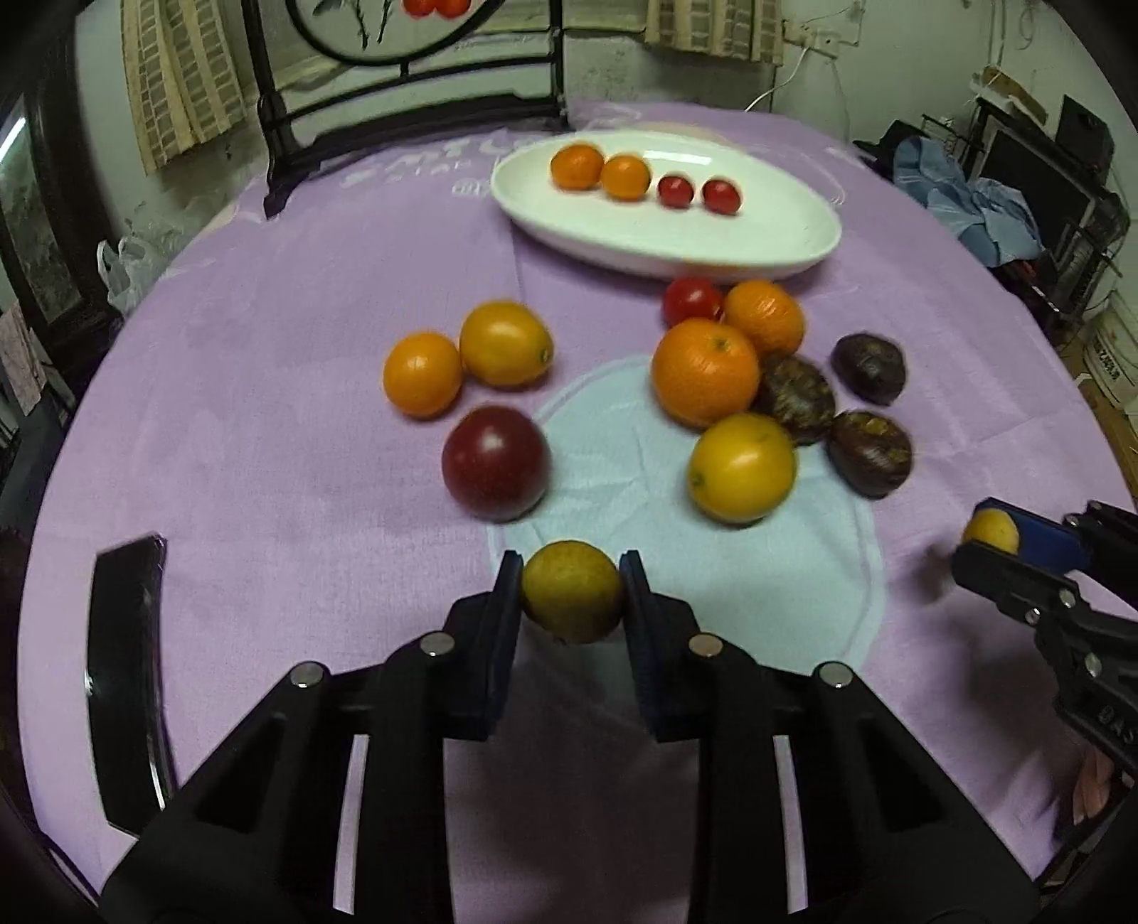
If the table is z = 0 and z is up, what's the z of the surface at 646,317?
Approximately 0.0 cm
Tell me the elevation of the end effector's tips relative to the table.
Approximately 1.6 cm
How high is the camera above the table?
Approximately 14.4 cm
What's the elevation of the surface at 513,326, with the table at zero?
Approximately 2.7 cm
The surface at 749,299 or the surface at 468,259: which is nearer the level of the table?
The surface at 468,259
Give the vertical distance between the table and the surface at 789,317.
Approximately 2.8 cm
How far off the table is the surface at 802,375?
Approximately 1.9 cm
